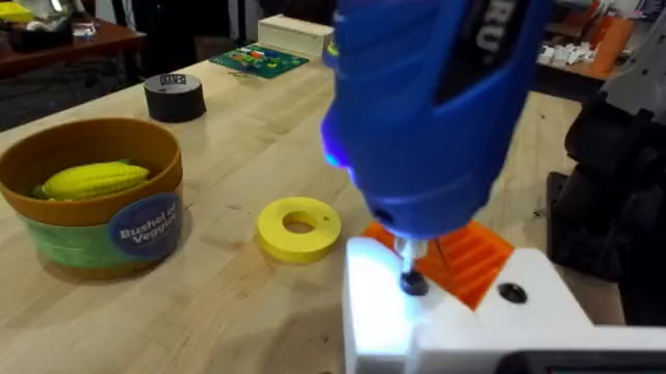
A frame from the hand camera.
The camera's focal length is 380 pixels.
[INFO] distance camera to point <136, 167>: 36 centimeters
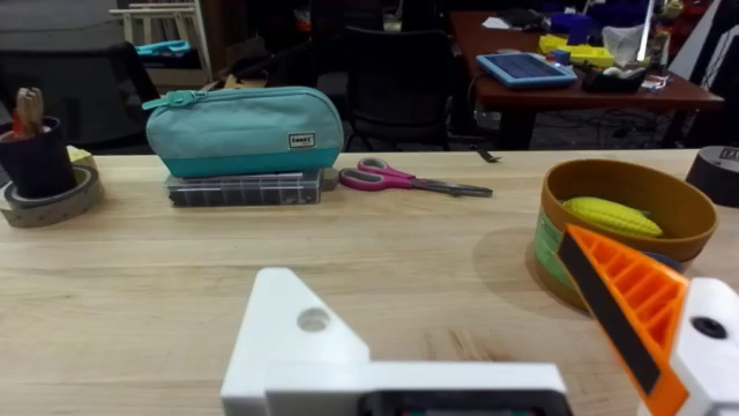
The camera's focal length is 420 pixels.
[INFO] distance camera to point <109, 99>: 110 centimeters
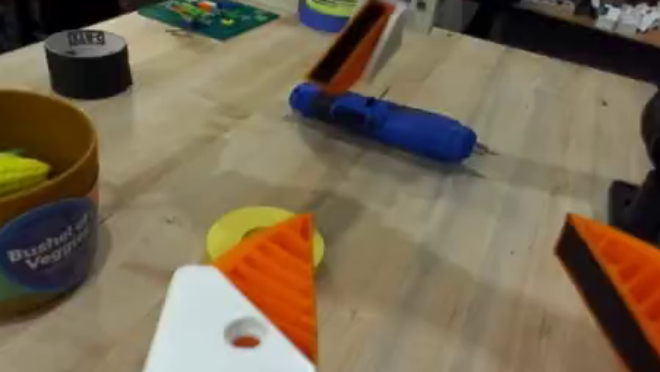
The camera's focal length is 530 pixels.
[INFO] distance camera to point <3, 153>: 35 centimeters
